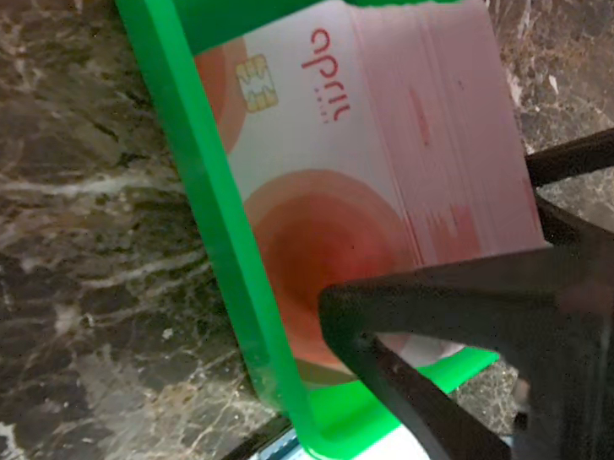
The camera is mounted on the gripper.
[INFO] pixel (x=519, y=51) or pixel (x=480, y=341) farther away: pixel (x=519, y=51)
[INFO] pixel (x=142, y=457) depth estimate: 15 centimeters
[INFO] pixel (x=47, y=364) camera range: 14 centimeters
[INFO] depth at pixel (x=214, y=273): 16 centimeters
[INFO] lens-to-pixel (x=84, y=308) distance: 15 centimeters
